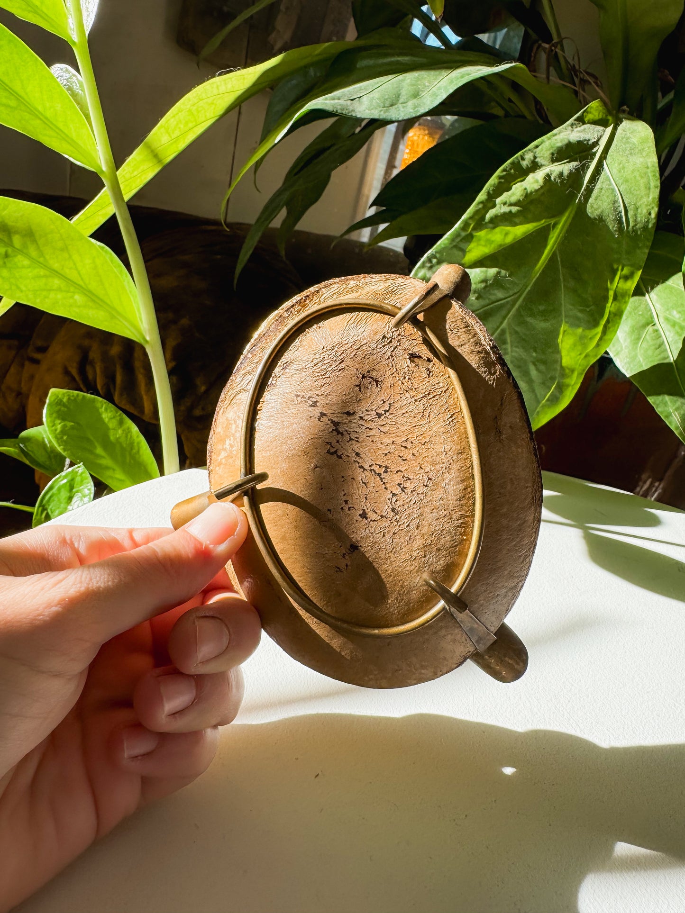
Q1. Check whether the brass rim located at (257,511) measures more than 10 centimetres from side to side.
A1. No.

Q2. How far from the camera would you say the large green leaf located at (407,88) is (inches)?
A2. About 14.0 inches.

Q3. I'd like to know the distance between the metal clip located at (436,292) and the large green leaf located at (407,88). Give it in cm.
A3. About 14.7 centimetres.

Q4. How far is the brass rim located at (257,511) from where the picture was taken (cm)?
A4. About 26.6 centimetres.

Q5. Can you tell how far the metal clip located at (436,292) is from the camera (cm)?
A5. About 25.2 centimetres.

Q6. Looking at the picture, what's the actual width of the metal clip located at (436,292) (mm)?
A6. About 12 millimetres.

